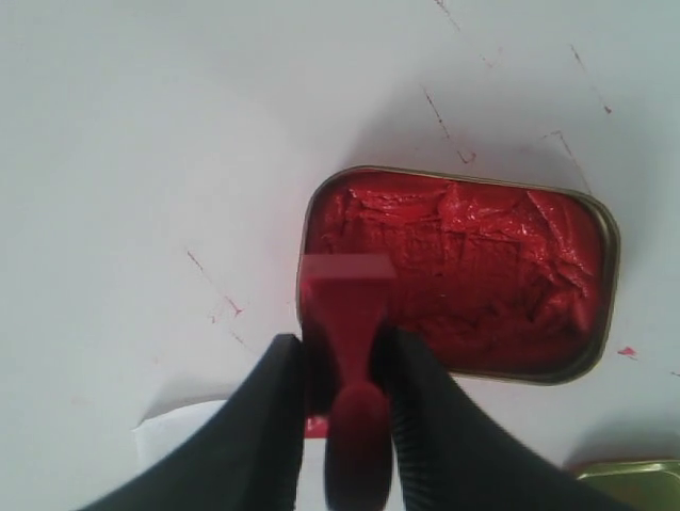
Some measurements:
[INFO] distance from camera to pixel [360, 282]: 11.2 centimeters
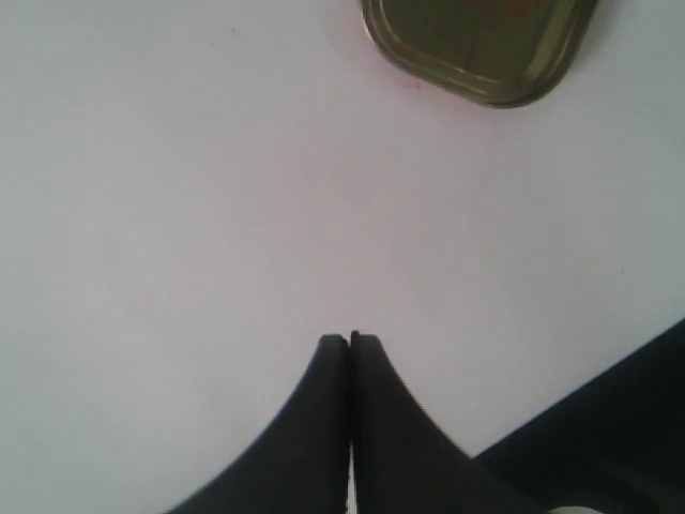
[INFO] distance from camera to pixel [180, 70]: 18.6 centimeters
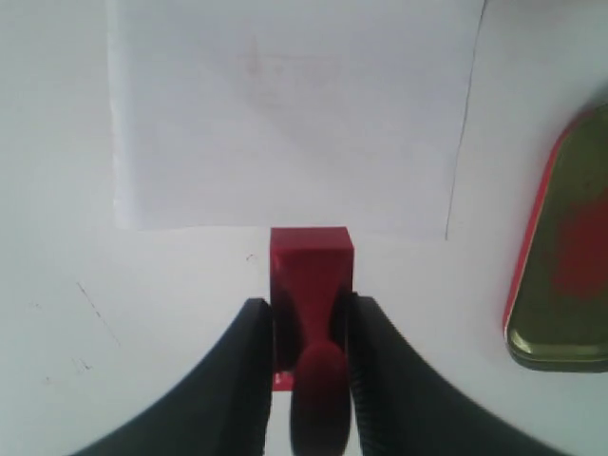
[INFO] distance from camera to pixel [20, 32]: 18.2 centimeters
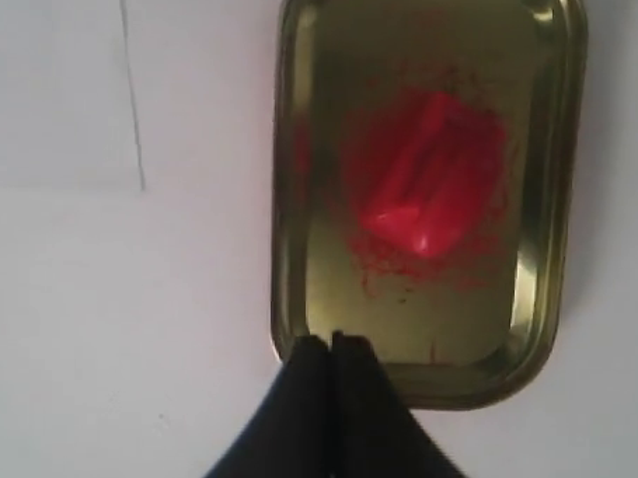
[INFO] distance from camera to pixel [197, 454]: 22.7 centimeters
